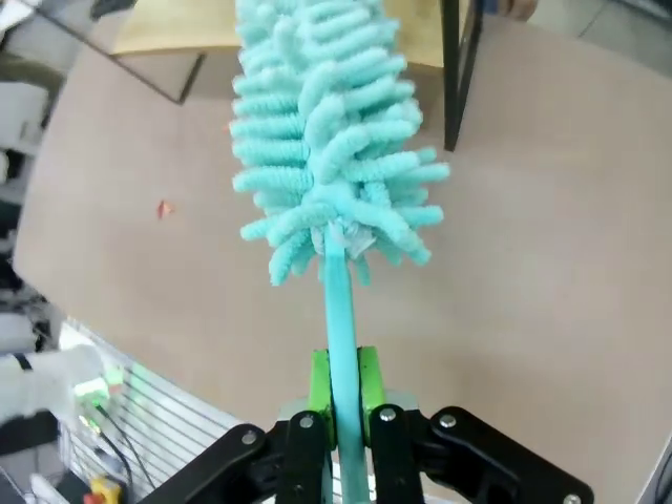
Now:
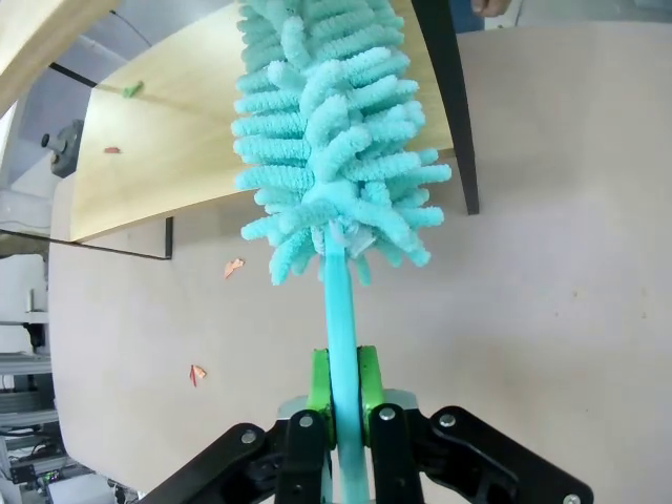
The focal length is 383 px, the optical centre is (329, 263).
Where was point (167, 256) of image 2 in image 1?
[179, 100]
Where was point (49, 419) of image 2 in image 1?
[3, 248]
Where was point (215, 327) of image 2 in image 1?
[199, 172]
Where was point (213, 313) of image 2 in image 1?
[201, 160]
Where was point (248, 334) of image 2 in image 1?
[226, 185]
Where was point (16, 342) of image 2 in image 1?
out of view
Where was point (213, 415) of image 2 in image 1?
[168, 251]
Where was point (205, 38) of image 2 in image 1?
out of view
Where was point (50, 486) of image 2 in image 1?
out of view
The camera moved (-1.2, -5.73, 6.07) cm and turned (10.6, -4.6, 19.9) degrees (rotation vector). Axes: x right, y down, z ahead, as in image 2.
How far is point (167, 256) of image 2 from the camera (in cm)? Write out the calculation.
Match in image 1: (179, 100)
Lens distortion: too large to triangulate
Depth by eye ≈ 57.9 cm
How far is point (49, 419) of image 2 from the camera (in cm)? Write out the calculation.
Match in image 1: (3, 248)
Lens distortion: too large to triangulate
Depth by eye ≈ 167.4 cm
